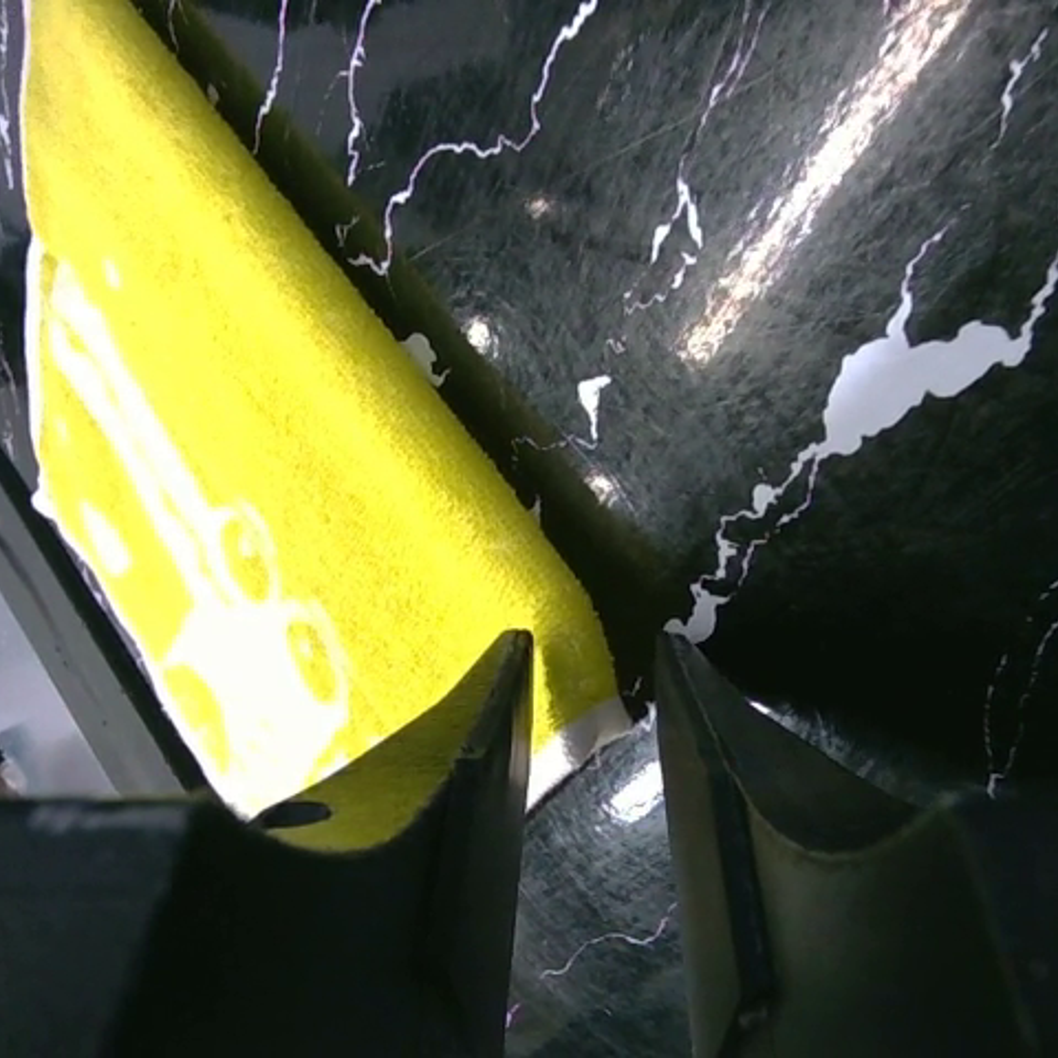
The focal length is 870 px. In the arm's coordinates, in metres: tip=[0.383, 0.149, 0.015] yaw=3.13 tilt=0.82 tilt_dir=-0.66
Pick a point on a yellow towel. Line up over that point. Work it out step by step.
Yellow towel: pixel (294, 527)
Going straight down, the gripper lands at: (633, 626)
Gap right in the image ≈ -0.102 m
Gap up in the image ≈ -0.005 m, after correcting for the viewing angle (in raw pixels, the point is above the landing spot)
Image right, in the arm's axes = (cos(yaw), sin(yaw)) = (cos(3.13), sin(3.13)) = (-1.000, 0.012)
Image up, in the arm's axes = (-sin(yaw), cos(yaw)) = (-0.012, -1.000)
Move = gap right · image right + gap up · image up = -0.102 · (-1.000, 0.012) + (-0.005) · (-0.012, -1.000) = (0.102, 0.004) m
New position = tip + move = (0.383, 0.149) + (0.102, 0.004) = (0.485, 0.153) m
Length of the move = √(0.102² + 0.004²) = 0.102 m
Already lined up (within 0.02 m)? 0.102 ≥ 0.02, so no
